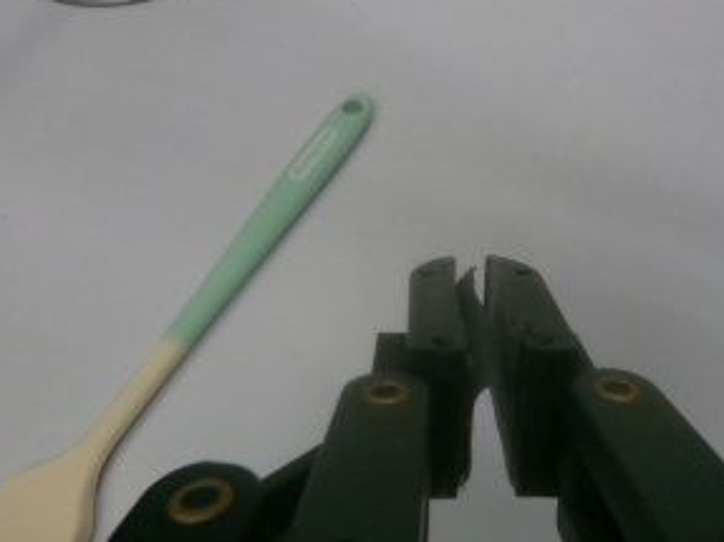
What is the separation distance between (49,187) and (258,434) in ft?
0.439

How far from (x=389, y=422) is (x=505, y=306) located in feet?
0.107

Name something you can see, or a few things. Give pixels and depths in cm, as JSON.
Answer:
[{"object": "pastry brush", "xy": [228, 276], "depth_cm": 18.5}]

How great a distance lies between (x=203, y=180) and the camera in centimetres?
21.2

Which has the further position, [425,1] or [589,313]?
[425,1]

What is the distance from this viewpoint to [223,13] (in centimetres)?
25.3

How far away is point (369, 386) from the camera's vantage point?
74mm

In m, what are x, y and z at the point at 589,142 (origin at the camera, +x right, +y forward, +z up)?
(0.082, 0.189, 0.046)

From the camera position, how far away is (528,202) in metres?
0.183

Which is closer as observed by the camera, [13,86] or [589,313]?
[589,313]

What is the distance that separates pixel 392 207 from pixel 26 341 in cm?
13.0

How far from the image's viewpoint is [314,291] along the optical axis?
18.3cm

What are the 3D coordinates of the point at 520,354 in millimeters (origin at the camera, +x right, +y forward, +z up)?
(23, 76, -12)

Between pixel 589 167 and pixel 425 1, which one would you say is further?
pixel 425 1

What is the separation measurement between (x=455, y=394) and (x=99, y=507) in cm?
13.2

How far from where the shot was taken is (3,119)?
24.4 cm

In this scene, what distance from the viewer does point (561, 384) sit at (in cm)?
7.3

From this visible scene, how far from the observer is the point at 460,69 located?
8.46 inches
